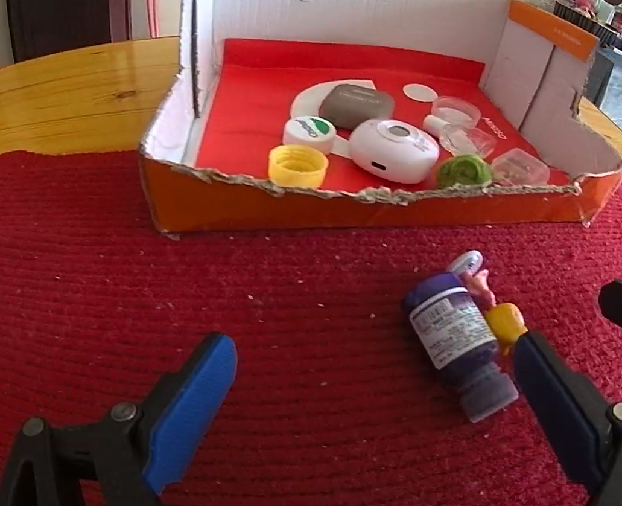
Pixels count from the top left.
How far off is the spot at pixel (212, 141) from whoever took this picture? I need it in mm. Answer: 220mm from the camera.
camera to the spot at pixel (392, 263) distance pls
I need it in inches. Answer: The depth is 6.8in.
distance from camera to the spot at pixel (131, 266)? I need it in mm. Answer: 160mm or so.
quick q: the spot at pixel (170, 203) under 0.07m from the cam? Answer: No
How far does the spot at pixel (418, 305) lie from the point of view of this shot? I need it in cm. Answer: Estimated at 13.5cm.
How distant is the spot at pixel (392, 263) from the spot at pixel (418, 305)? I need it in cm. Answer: They're about 4.1cm apart.
